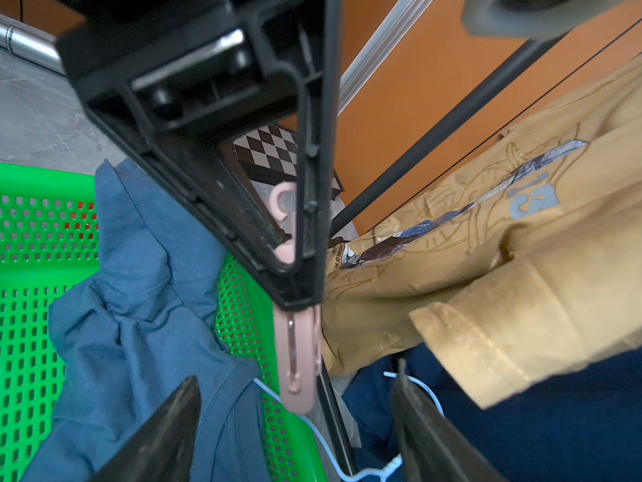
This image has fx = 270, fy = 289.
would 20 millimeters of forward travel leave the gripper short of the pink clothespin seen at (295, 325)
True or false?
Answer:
false
